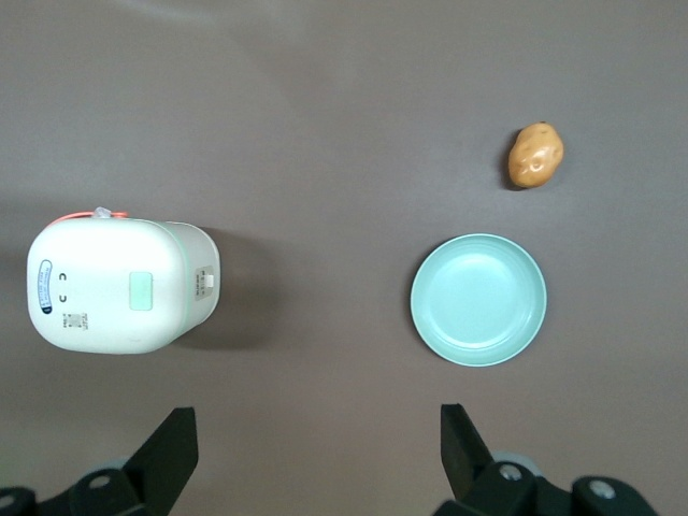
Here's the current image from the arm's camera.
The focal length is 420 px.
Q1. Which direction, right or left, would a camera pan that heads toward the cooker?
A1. left

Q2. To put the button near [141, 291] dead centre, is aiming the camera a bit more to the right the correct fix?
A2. no

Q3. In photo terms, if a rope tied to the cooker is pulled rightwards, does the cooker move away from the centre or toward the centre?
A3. toward the centre

